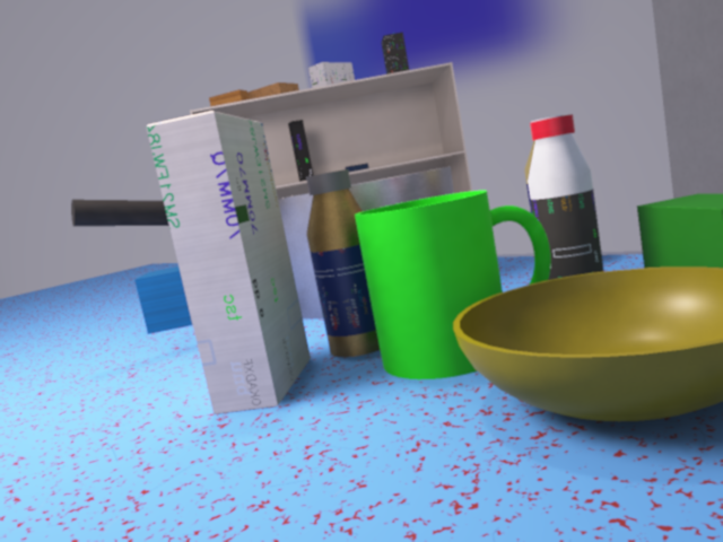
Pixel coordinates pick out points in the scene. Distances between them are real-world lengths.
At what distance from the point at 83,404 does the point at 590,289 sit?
347 mm

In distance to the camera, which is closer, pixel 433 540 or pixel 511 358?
pixel 433 540

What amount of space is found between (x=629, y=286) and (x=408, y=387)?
0.135 meters

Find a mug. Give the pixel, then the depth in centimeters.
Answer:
(435, 274), 33.1 centimeters

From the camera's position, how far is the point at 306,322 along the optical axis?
1.816 ft

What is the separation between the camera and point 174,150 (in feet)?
1.072

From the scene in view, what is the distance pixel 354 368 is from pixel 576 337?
139mm

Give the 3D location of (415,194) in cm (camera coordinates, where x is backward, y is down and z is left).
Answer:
(-53.8, -6.8, -4.8)

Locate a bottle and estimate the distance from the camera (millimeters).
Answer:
(564, 199), 424 millimeters

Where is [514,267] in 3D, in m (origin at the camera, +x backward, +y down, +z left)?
(-0.631, -0.004, -0.161)

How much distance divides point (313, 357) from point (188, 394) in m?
0.090

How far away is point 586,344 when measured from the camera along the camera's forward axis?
0.325 metres

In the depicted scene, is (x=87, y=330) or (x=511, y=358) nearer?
(x=511, y=358)

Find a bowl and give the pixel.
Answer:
(602, 329)

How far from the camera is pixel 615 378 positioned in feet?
0.692

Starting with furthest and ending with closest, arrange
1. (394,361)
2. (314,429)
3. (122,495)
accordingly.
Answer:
(394,361), (314,429), (122,495)

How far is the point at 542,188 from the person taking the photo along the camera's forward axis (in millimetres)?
430

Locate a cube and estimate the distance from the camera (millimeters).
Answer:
(163, 300), 639 millimeters

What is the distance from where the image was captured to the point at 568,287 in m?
0.342

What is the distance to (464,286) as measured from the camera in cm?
33.4

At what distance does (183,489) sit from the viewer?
264 mm
